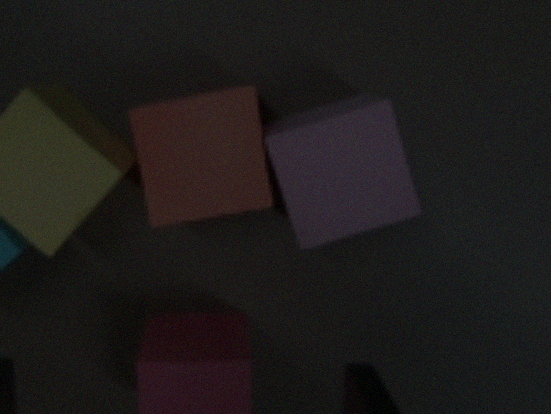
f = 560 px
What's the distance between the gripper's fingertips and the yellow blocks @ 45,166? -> About 0.149 m straight-line.
